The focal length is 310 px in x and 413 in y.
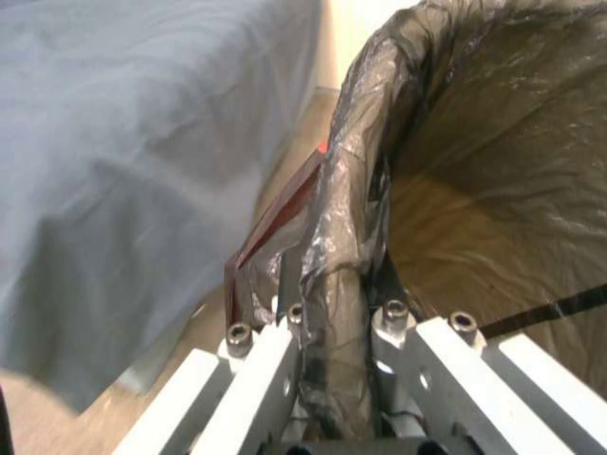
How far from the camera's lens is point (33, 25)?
0.414m

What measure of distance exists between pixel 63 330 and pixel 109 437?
0.756 feet

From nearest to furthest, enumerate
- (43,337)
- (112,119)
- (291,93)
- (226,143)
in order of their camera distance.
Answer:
(43,337) < (112,119) < (226,143) < (291,93)

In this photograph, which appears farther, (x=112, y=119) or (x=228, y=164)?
(x=228, y=164)

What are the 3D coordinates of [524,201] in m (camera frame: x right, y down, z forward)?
(0.145, -0.016, 0.198)

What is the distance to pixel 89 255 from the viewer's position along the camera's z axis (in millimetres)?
241

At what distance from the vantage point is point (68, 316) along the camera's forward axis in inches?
9.31

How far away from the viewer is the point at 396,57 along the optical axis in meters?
0.135

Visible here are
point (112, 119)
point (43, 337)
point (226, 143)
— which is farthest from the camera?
point (226, 143)

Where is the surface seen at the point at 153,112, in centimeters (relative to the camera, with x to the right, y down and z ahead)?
(-14.6, -9.0, 30.3)

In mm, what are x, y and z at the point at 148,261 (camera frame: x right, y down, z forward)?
(-143, 20, 287)

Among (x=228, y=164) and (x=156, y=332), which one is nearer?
(x=156, y=332)

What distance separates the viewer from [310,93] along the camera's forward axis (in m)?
0.807

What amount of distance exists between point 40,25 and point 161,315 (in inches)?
14.27

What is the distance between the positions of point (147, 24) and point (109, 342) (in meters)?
0.319

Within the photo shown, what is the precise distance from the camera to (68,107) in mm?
284

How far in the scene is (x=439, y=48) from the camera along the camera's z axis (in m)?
0.149

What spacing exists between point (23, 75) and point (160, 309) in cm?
23.9

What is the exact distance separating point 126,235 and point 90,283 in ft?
0.128

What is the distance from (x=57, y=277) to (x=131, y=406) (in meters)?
0.265

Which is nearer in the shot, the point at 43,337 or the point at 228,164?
the point at 43,337

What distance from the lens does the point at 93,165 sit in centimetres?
25.0

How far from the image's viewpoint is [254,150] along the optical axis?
46.2cm
